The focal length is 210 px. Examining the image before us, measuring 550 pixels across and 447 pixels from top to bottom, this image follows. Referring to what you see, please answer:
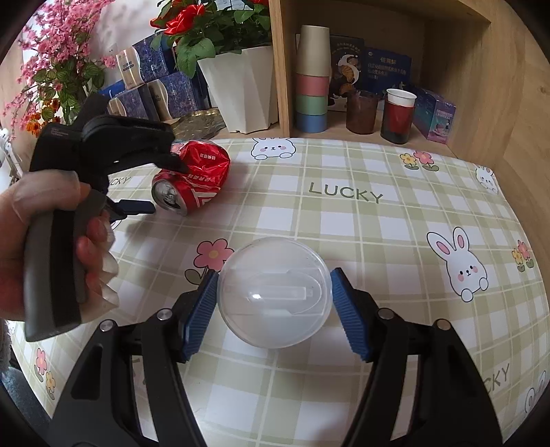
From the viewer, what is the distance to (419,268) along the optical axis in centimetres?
16.8

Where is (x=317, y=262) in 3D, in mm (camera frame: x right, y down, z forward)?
(27, 26, 130)

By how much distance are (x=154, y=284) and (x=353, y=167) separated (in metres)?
0.288

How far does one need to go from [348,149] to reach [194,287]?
29.5 cm

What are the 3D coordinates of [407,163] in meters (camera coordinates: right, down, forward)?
(0.212, -0.092, 0.285)

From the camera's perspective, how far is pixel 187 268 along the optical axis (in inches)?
7.45

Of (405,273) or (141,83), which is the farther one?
(141,83)

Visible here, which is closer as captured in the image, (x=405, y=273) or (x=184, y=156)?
(x=405, y=273)

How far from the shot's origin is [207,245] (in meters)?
0.207

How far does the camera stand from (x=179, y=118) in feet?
1.971

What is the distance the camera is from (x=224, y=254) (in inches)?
7.81

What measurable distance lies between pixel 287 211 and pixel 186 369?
18.4 centimetres

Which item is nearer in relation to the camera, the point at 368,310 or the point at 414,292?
the point at 368,310

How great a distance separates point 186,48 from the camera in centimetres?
24.8

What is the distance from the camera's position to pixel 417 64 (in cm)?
41.4

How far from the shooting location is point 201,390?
113 mm

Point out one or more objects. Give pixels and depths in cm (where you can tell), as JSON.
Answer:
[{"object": "brown cup", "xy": [360, 113], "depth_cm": 38.1}, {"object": "clear plastic dome lid", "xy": [275, 299]}, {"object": "white flower pot", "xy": [241, 89], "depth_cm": 34.7}, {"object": "gold tray", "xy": [198, 119], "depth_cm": 55.6}, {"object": "wooden shelf wall", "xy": [498, 102]}, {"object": "red cup", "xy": [397, 120], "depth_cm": 34.7}]

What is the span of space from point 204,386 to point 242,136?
1.449 feet
